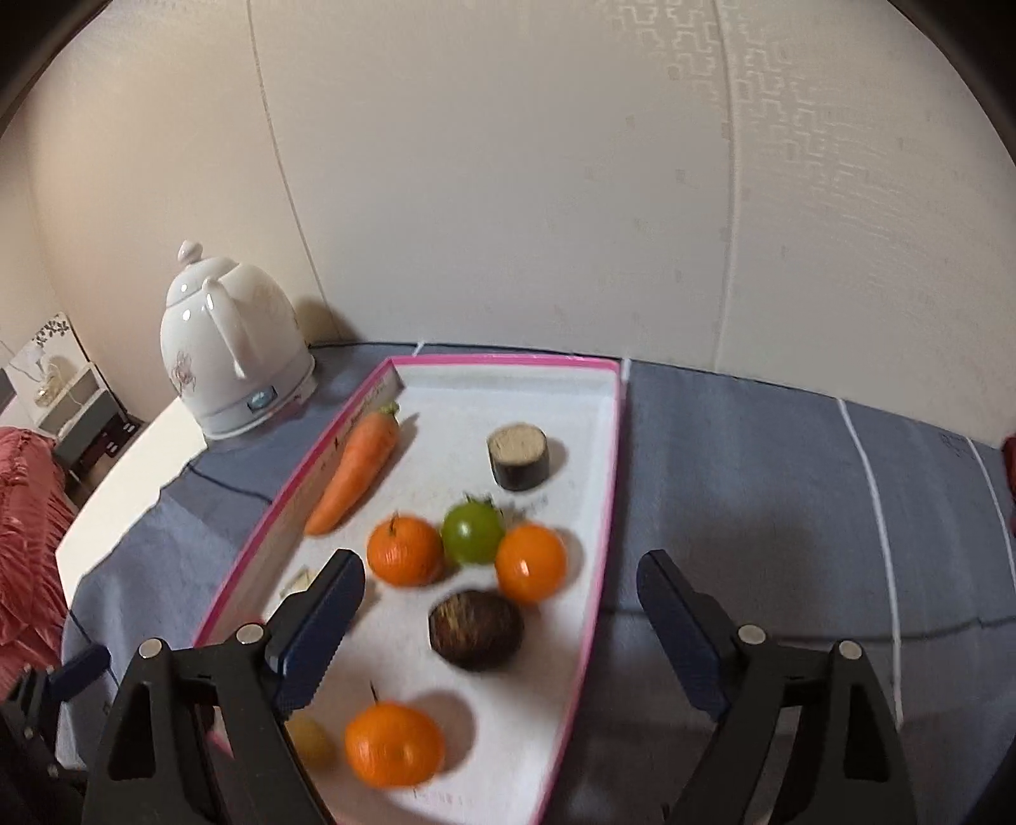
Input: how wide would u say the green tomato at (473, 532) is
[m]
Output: 0.031 meters
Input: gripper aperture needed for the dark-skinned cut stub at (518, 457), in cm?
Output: 3.3 centimeters
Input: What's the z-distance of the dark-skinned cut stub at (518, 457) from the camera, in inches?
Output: 8.4 inches
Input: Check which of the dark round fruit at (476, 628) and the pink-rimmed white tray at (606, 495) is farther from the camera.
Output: the pink-rimmed white tray
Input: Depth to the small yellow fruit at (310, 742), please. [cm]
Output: 11.7 centimeters
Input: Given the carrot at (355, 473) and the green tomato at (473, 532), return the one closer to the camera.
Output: the green tomato
